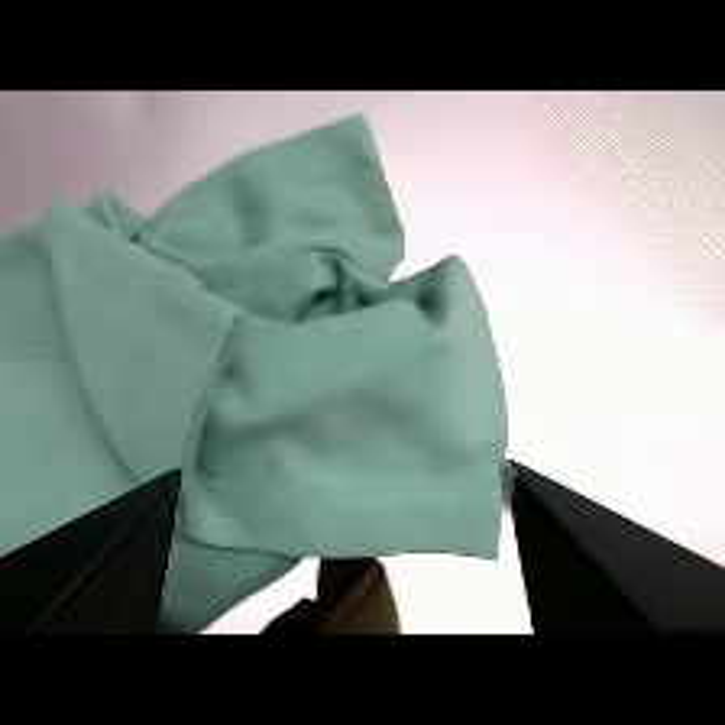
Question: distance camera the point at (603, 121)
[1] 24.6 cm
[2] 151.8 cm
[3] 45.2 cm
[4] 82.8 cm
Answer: 1

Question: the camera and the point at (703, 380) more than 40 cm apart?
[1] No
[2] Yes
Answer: 1

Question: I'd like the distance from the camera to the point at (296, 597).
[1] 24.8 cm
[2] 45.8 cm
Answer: 1

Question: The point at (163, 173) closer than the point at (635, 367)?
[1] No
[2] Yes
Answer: 1

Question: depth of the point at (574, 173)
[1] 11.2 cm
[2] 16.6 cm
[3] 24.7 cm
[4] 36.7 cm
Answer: 3

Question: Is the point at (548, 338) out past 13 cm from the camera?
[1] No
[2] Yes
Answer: 2

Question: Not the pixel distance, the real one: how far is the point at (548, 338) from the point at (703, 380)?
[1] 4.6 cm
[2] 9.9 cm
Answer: 1

